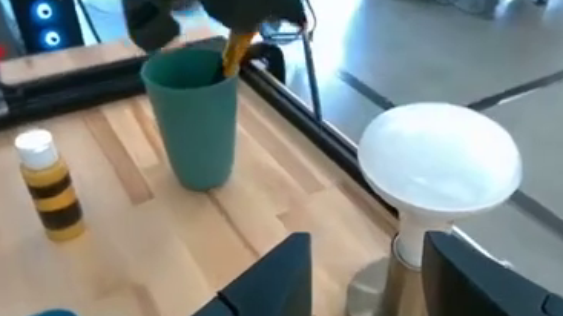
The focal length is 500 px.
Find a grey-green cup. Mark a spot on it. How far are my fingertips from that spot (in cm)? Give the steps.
Where the fingertips would meet: pixel (377, 257), depth ~ 10.9 cm
Grey-green cup: pixel (195, 102), depth ~ 43.2 cm
Forward = object depth - fingertip depth = 43.2 - 10.9 = 32.3 cm
Right of the fingertips ~ -12.6 cm
Down from the fingertips ~ -8.0 cm
Straight-line distance = sqrt(forward**2 + right**2 + down**2) = sqrt(32.3**2 + (-12.6)**2 + (-8.0)**2) = 35.6 cm
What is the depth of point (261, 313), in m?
0.069
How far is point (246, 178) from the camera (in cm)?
52.3
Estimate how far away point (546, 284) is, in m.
1.526
